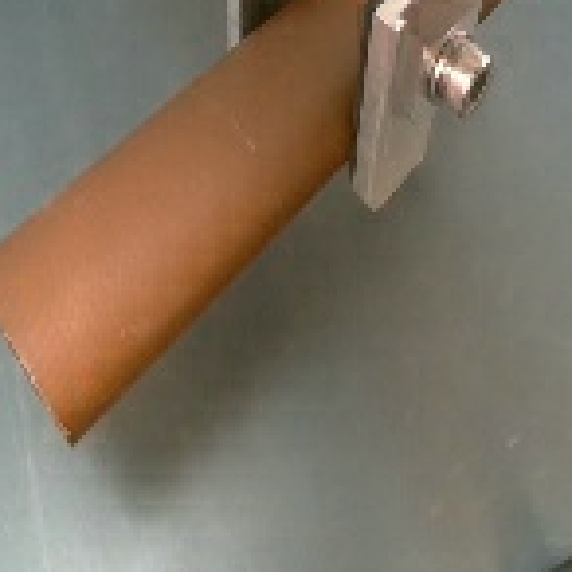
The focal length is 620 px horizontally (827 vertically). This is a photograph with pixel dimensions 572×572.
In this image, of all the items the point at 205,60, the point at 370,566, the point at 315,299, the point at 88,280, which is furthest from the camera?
the point at 205,60

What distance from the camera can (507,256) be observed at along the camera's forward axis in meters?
0.18

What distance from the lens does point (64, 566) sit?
0.470 feet

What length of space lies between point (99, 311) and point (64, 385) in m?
0.01

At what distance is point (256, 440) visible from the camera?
15.7cm

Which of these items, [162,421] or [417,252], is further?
[417,252]

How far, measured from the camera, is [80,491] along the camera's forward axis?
0.15 meters

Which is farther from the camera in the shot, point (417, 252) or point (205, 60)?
point (205, 60)

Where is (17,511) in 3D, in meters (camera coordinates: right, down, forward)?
(-0.064, 0.040, 0.147)

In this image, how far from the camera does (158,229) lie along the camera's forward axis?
0.390 feet

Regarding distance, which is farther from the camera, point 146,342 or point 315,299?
point 315,299

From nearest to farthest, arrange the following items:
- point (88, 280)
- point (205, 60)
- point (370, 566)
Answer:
point (88, 280) → point (370, 566) → point (205, 60)

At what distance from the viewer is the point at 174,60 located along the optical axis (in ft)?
0.67

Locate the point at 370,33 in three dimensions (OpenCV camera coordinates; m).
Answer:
(0.016, -0.037, 0.117)

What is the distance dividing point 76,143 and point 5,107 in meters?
0.03

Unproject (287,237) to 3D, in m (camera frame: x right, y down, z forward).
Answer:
(0.001, -0.011, 0.181)

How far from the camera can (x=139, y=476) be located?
15.2 cm

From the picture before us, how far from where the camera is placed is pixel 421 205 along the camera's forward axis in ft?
0.62

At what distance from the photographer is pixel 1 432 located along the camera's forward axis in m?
0.15

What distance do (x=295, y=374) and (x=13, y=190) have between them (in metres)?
0.09

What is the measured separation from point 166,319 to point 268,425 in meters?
0.05

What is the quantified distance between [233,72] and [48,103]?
88 millimetres

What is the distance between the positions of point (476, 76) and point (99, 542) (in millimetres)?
114
